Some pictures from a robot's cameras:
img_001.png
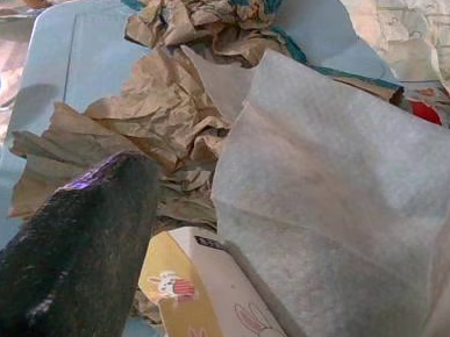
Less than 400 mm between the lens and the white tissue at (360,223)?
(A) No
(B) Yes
(B) Yes
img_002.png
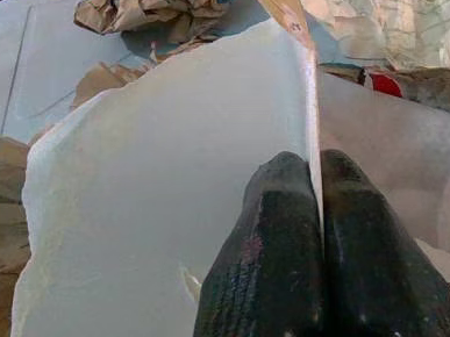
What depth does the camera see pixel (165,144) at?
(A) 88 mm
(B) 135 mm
(B) 135 mm
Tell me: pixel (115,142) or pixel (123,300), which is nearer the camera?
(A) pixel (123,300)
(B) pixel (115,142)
(A) pixel (123,300)
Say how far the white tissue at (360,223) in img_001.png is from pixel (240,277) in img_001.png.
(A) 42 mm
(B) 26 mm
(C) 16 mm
(A) 42 mm
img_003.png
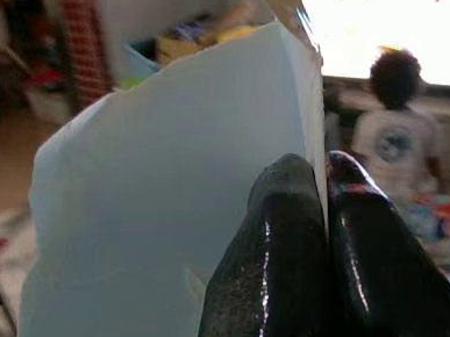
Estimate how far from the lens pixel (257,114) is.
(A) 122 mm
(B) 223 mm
(A) 122 mm
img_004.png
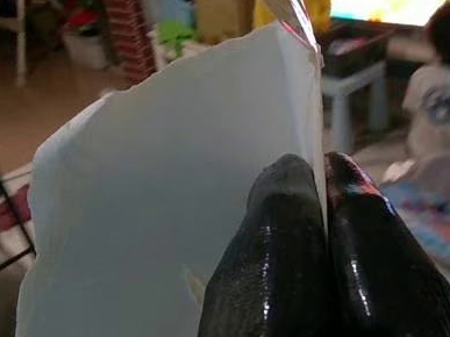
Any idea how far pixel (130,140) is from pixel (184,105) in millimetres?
18 mm.
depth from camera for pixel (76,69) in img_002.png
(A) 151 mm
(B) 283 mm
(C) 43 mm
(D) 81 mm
(B) 283 mm
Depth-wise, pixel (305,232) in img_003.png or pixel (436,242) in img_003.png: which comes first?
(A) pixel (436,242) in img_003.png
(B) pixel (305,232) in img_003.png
(B) pixel (305,232) in img_003.png
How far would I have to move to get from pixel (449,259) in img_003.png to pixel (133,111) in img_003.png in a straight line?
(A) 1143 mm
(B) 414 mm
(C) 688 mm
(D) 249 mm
(A) 1143 mm
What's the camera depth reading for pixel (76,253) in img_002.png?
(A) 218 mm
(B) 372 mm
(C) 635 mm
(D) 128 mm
(D) 128 mm
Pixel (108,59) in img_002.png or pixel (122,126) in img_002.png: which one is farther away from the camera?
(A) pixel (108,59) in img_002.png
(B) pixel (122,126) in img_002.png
(A) pixel (108,59) in img_002.png
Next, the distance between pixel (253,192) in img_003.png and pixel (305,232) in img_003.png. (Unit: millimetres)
13 mm.
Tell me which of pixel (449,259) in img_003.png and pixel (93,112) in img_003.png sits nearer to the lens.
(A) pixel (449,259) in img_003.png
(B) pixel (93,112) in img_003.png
(B) pixel (93,112) in img_003.png
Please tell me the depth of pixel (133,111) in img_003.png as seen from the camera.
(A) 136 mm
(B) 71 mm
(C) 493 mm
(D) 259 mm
(A) 136 mm
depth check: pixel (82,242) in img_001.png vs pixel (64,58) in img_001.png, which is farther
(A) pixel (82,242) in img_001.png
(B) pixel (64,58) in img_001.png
(B) pixel (64,58) in img_001.png
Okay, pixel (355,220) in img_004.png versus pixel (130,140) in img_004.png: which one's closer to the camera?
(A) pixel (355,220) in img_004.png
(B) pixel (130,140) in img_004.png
(A) pixel (355,220) in img_004.png
